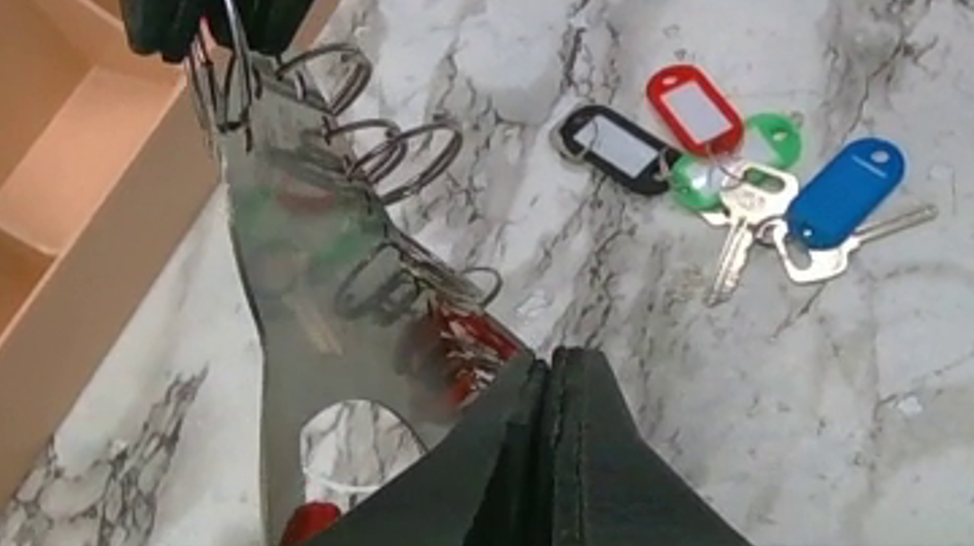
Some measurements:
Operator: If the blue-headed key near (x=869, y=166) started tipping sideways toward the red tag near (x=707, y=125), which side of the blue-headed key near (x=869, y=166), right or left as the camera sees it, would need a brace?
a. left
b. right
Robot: a.
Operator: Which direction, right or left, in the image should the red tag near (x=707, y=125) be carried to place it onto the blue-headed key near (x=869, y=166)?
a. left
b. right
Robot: b.
